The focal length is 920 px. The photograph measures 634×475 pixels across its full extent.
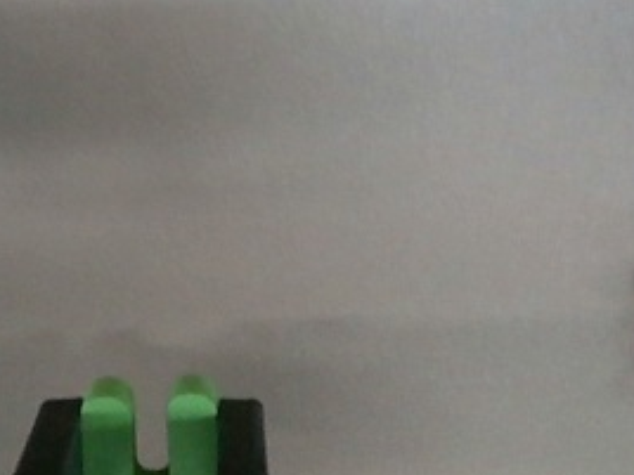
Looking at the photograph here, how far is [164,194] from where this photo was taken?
17.9 cm

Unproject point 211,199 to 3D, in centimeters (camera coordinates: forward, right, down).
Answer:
(18.0, -2.1, -0.8)

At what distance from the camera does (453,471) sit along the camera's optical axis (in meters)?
0.20

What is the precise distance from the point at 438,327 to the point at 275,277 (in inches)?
1.38

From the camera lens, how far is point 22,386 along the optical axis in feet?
0.61

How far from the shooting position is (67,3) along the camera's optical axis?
0.17 m

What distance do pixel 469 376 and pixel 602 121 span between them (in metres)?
0.06

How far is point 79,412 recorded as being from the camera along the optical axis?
153mm

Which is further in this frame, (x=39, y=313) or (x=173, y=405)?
(x=39, y=313)

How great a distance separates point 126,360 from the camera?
7.41 inches

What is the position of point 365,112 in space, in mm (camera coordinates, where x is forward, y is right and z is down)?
(178, 9, -24)

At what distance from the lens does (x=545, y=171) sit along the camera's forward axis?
186mm

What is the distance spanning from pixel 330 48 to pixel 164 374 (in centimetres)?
7.4

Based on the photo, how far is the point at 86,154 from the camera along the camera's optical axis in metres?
0.17

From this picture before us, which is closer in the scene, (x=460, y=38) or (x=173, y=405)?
(x=173, y=405)

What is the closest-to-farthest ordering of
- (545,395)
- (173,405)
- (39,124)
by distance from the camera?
(173,405)
(39,124)
(545,395)

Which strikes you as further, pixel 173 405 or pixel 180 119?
pixel 180 119

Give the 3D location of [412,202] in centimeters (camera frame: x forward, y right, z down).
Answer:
(18.5, 1.8, -0.7)

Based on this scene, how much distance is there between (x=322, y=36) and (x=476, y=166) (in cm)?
4.0

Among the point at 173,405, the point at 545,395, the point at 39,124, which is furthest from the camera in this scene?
the point at 545,395

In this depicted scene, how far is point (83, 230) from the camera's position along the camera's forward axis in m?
0.18

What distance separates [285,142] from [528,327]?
6.3 cm

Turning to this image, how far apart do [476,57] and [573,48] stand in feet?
0.06
